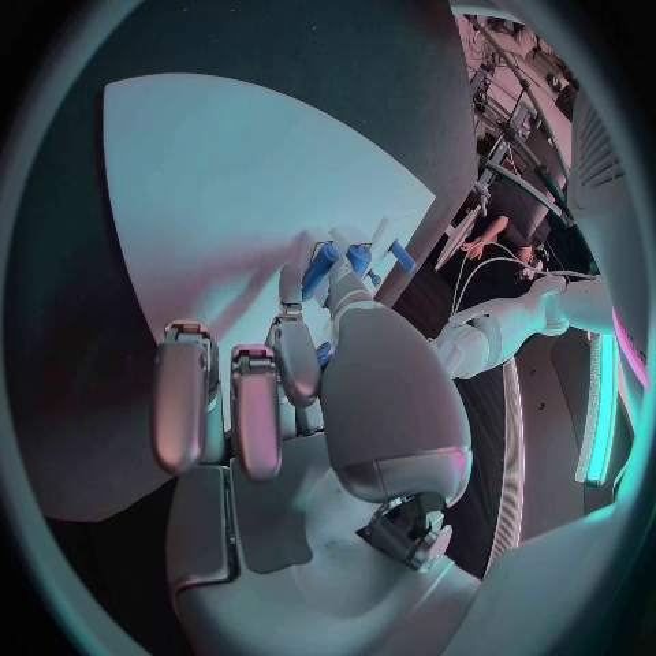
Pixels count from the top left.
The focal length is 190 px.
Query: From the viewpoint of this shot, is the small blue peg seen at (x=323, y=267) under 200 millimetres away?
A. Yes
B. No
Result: A
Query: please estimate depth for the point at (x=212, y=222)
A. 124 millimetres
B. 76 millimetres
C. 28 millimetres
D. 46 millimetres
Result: B
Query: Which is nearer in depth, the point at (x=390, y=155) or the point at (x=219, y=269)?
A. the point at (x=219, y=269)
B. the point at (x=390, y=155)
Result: A
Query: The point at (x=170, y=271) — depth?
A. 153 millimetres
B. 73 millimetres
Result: B
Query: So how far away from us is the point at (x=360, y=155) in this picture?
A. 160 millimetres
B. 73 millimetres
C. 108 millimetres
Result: C
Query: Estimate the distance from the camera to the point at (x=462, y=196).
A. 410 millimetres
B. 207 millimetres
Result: A
